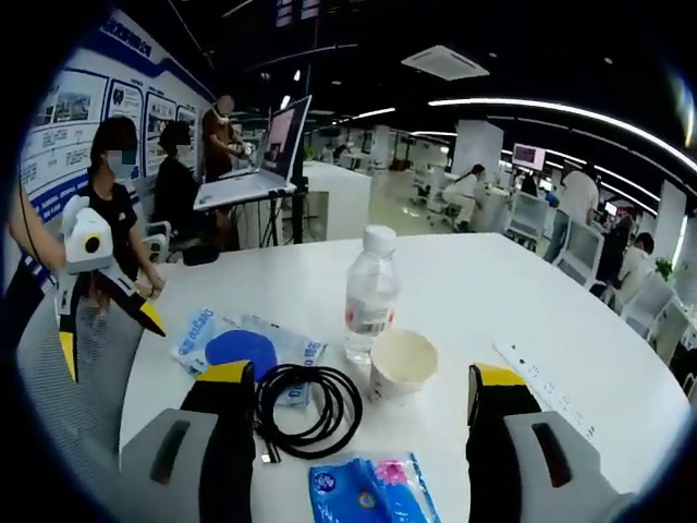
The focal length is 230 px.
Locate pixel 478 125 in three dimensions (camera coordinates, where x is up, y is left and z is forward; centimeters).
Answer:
(341.5, -291.1, 431.3)

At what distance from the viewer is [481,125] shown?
4.26m

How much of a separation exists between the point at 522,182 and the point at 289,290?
3190mm

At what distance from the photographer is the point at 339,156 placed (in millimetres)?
4985

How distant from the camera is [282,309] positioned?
0.36 m

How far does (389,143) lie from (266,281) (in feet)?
17.57

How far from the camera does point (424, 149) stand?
491.0cm

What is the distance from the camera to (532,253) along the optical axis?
746 millimetres

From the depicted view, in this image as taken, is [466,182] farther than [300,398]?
Yes

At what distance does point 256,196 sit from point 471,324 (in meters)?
0.54

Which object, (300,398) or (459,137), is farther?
(459,137)

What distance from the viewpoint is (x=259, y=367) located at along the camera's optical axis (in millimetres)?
245

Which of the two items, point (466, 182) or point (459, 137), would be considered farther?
point (459, 137)

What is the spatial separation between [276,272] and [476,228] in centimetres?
335.4

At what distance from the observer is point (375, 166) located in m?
5.02

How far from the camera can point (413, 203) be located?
4673mm

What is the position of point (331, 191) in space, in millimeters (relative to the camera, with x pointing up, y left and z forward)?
(632, 238, 1880)

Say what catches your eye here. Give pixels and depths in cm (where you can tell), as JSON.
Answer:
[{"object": "stand", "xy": [297, 218], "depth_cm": 76.0}, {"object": "square ceiling vent", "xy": [449, 63]}]
